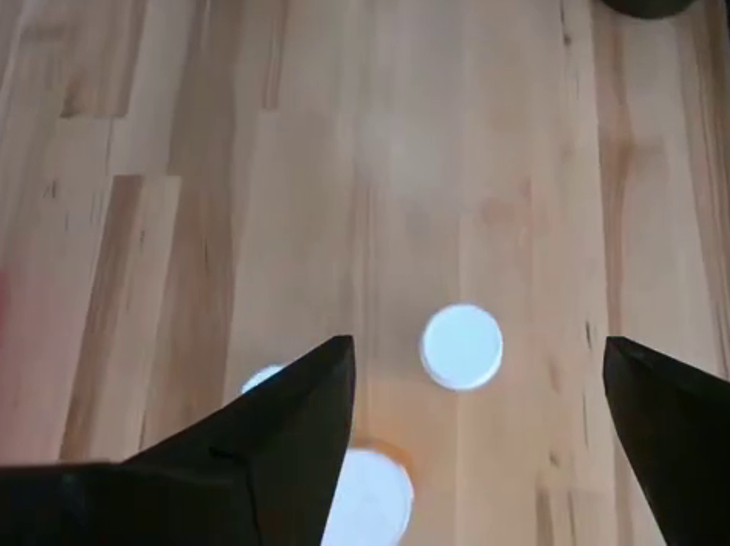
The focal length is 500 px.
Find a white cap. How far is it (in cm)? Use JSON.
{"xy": [463, 337], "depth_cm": 22.1}
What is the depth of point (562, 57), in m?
0.334
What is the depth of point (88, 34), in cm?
34.2
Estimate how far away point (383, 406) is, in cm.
28.2
